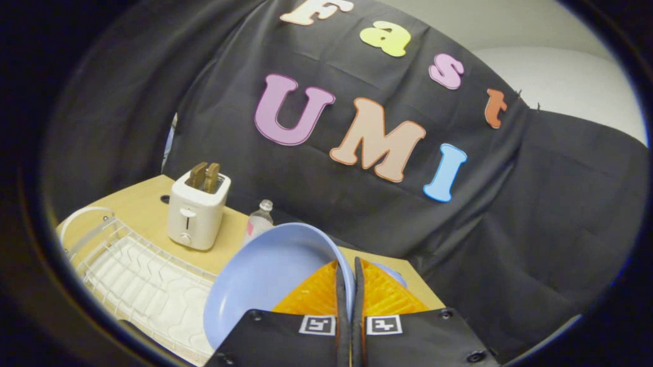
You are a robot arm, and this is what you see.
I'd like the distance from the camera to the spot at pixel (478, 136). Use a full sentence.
The z-distance from the camera to the spot at pixel (478, 136) is 869 mm.
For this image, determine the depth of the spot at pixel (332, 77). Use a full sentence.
The range from the camera to the spot at pixel (332, 77) is 793 mm.
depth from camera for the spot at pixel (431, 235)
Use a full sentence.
By my estimate, the spot at pixel (431, 235) is 921 mm from the camera.
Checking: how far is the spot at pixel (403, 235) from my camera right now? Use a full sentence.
The camera is separated from the spot at pixel (403, 235) by 908 mm.
